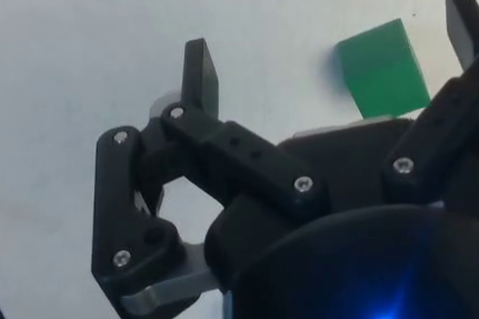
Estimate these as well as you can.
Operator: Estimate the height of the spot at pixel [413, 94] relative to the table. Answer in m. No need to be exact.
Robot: About 0.06 m
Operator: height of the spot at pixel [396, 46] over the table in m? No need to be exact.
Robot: About 0.03 m
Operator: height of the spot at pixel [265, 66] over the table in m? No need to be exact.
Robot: About 0.00 m
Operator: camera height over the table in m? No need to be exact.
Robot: About 0.44 m
